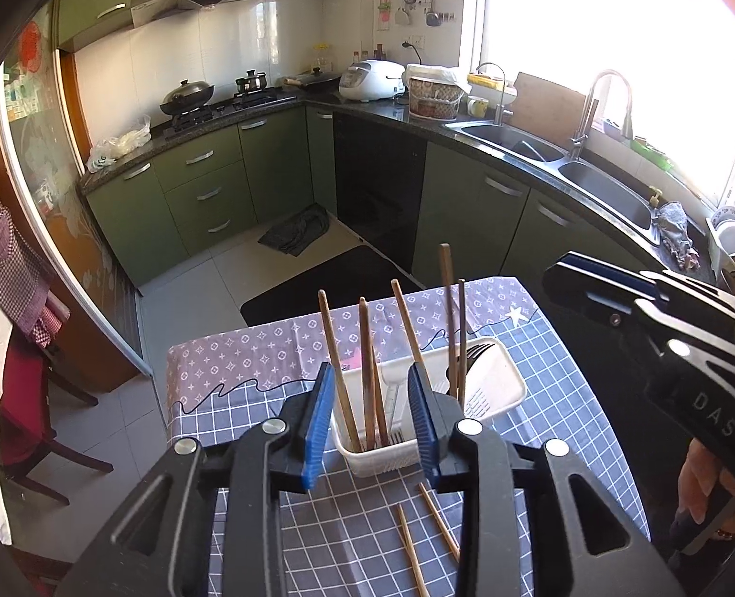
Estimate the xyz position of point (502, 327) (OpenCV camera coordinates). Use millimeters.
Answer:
(210, 45, 424)

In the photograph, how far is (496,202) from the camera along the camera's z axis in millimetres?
805

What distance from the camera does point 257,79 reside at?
126.6 centimetres

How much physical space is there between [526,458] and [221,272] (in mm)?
1742

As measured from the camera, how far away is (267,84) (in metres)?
1.514

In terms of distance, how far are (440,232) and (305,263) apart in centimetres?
80.3

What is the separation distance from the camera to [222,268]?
5.164ft

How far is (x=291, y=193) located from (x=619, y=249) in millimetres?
1697

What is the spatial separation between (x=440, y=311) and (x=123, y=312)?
144.3cm

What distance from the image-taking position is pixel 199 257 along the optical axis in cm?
156.5

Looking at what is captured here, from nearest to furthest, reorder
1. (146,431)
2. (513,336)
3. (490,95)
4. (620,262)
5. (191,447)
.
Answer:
(191,447) → (513,336) → (620,262) → (146,431) → (490,95)

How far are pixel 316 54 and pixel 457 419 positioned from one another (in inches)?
91.93

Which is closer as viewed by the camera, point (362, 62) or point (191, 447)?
point (191, 447)

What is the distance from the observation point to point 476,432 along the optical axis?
7.3cm

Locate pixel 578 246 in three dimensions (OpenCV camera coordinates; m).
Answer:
(0.566, -0.141, 0.633)

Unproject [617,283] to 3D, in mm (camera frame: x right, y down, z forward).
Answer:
(101, -6, 87)

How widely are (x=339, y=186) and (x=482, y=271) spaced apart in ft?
3.051

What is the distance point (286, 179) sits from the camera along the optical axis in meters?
1.615

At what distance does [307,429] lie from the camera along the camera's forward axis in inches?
3.02

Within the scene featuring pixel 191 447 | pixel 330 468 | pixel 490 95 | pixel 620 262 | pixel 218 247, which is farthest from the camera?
pixel 218 247

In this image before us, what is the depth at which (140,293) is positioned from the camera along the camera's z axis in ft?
4.609

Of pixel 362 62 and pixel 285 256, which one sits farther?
pixel 285 256

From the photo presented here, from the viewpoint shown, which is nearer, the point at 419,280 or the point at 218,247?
the point at 419,280
